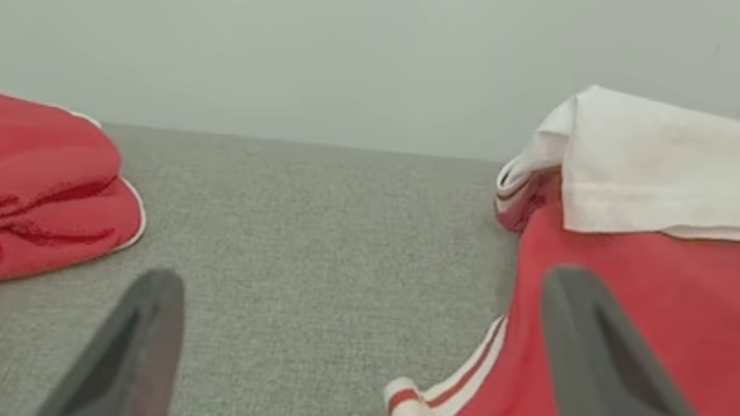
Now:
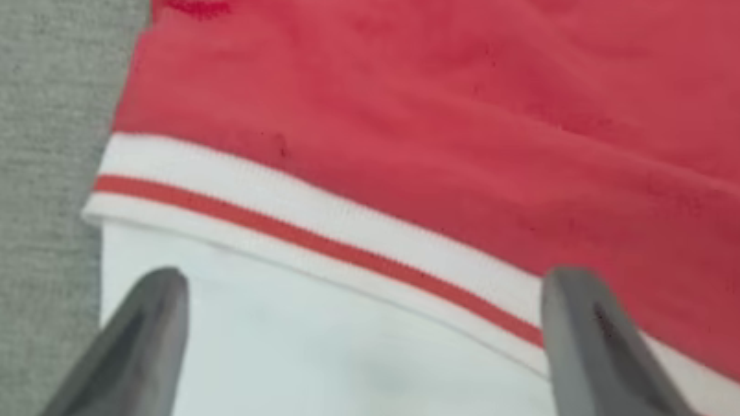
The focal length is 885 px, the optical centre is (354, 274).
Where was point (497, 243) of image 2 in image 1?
out of view
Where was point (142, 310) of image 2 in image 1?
on the gripper
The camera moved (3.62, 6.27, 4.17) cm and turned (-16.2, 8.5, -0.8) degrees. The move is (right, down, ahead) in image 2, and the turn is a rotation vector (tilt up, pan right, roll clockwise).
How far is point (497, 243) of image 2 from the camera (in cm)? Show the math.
Match in image 1: out of view, so can't triangulate
Depth by eye ~ 17.1 cm
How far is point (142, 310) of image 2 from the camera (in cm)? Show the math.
Match in image 1: it moves with the camera, so can't triangulate
Depth by eye ~ 9.7 cm
